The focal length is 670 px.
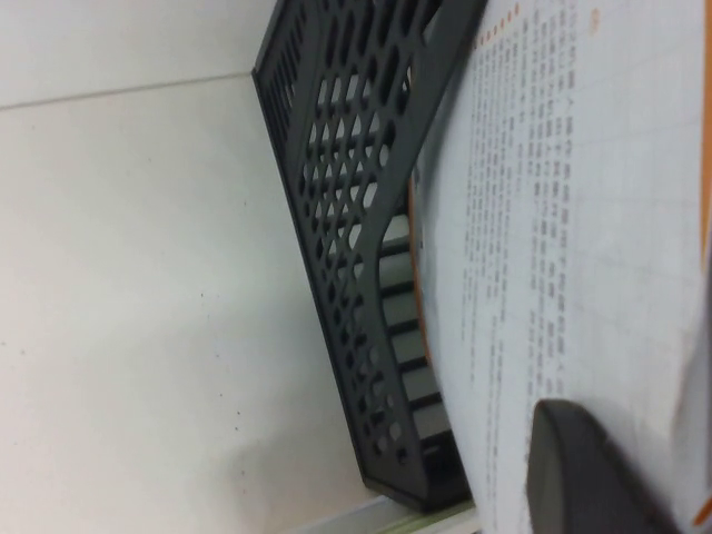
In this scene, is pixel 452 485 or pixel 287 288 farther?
pixel 287 288

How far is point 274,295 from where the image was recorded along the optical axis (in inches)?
16.89

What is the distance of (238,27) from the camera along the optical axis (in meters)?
0.390

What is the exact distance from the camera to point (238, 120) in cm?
44.6

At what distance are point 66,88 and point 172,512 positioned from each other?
0.253 meters

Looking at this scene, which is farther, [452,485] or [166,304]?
[166,304]

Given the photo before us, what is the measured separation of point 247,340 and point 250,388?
0.097 feet

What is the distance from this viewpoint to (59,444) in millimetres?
385

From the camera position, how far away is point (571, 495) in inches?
3.13

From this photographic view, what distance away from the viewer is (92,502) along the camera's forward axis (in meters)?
0.384

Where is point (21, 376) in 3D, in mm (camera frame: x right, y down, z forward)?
(-188, 57, 387)

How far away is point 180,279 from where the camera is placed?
0.425 m

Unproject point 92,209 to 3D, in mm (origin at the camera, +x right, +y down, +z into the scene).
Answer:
(-160, -41, 418)

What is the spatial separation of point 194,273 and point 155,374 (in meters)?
0.067

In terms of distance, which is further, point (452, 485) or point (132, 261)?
point (132, 261)

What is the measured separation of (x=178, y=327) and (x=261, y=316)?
0.051m

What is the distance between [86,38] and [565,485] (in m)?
0.352

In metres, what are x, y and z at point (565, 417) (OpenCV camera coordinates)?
(0.032, 0.021, 0.102)

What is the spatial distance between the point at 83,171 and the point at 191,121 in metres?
0.075

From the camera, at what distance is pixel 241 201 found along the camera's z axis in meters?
0.440

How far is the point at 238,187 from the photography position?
0.442 m
